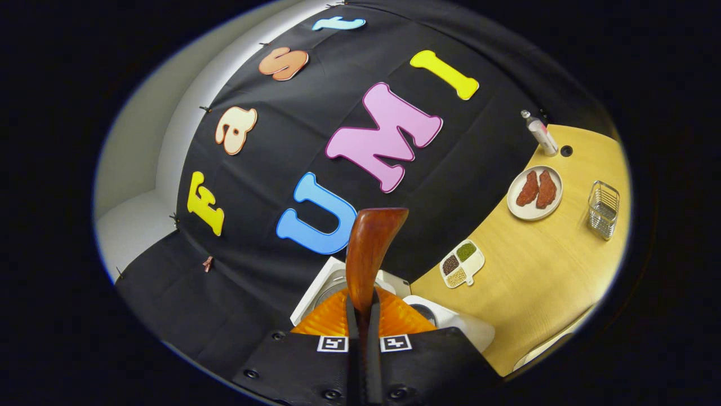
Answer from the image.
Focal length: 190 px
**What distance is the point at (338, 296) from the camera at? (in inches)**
Estimated at 4.6in.

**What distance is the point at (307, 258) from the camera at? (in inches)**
Estimated at 29.5in.

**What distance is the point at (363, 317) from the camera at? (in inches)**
Estimated at 3.9in.

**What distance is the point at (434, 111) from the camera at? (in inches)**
Estimated at 20.4in.

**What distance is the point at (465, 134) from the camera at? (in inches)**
Estimated at 21.0in.

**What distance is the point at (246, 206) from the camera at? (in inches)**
Estimated at 26.8in.

